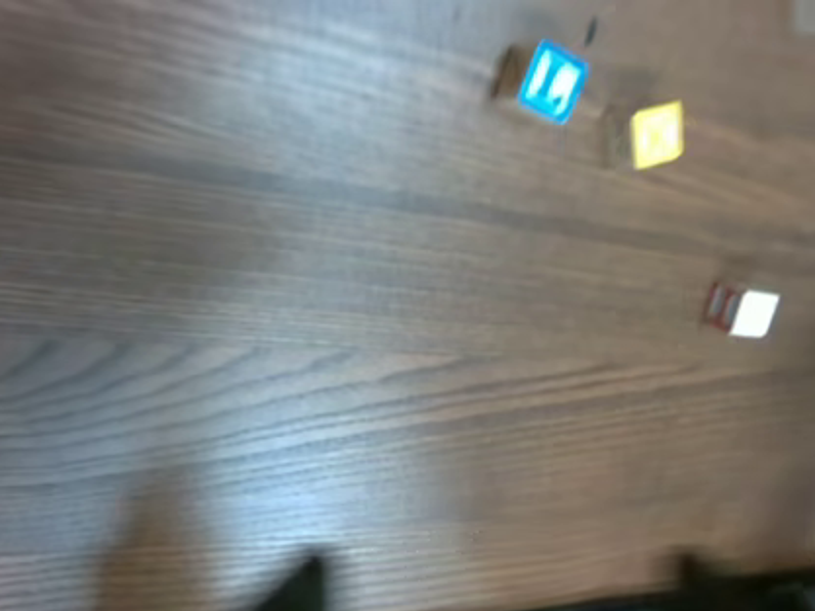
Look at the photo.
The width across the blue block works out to 1 inch.
